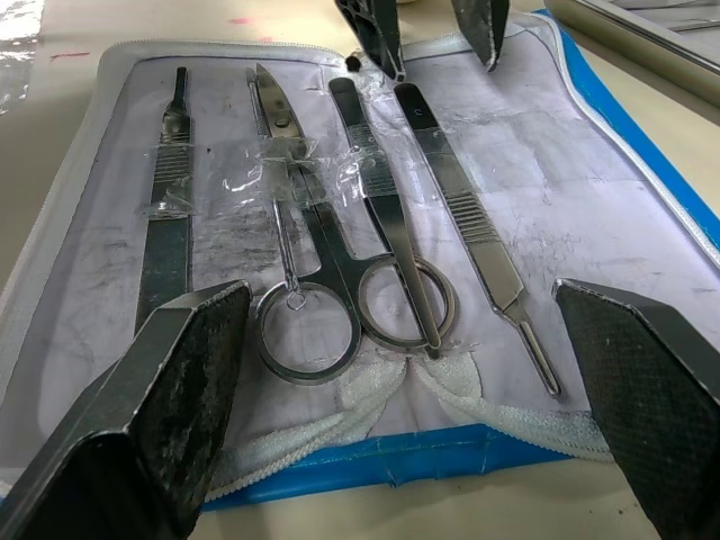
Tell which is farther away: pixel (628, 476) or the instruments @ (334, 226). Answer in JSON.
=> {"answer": "instruments @ (334, 226)"}
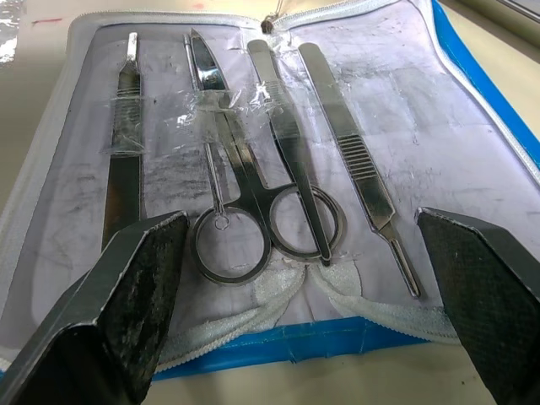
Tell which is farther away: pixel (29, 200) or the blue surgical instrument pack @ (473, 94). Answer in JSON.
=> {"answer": "blue surgical instrument pack @ (473, 94)"}
